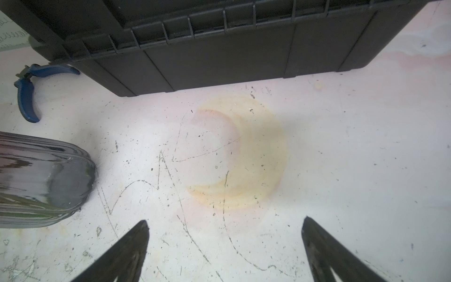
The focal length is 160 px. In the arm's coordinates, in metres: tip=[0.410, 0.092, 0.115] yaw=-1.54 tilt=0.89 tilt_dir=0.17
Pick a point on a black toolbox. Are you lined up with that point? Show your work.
Black toolbox: at (219, 49)
Where the gripper would land, going straight down: (238, 220)
Gap right in the image ≈ -0.010 m
Gap up in the image ≈ 0.163 m
Image right, in the arm's axes = (cos(yaw), sin(yaw)) = (cos(-1.54), sin(-1.54)) = (0.031, -1.000)
Image up, in the arm's axes = (-sin(yaw), cos(yaw)) = (1.000, 0.031)
Move = gap right · image right + gap up · image up = -0.010 · (0.031, -1.000) + 0.163 · (1.000, 0.031) = (0.163, 0.015) m
Target = tip + move = (0.410, 0.092) + (0.163, 0.015) = (0.573, 0.107) m
Length of the move = √(0.163² + 0.015²) = 0.164 m
Lined up (within 0.02 m)? 0.164 ≥ 0.02, so no
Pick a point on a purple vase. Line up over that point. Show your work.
Purple vase: at (37, 180)
Where the gripper would land, going straight down: (238, 220)
Gap right in the image ≈ -0.212 m
Gap up in the image ≈ 0.035 m
Image right, in the arm's axes = (cos(yaw), sin(yaw)) = (cos(-1.54), sin(-1.54)) = (0.031, -1.000)
Image up, in the arm's axes = (-sin(yaw), cos(yaw)) = (1.000, 0.031)
Move = gap right · image right + gap up · image up = -0.212 · (0.031, -1.000) + 0.035 · (1.000, 0.031) = (0.028, 0.213) m
Target = tip + move = (0.410, 0.092) + (0.028, 0.213) = (0.438, 0.305) m
Length of the move = √(0.028² + 0.213²) = 0.215 m
Already lined up (within 0.02 m)? 0.215 ≥ 0.02, so no
